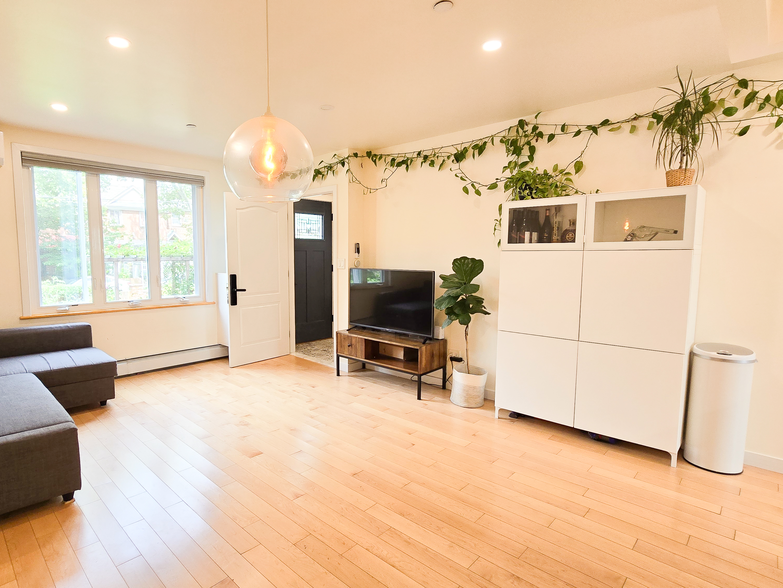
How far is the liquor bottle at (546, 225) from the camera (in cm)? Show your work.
Edge pixels: (548, 207), (545, 242)
Physical span: about 26.8 cm
Apparent span = sqrt((548 - 545)^2 + (242 - 207)^2) = 35 px
Focal length: about 410 px
Distance from the camera = focal length * physical span / apparent span = 410 * 26.8 / 35 = 313.9 cm
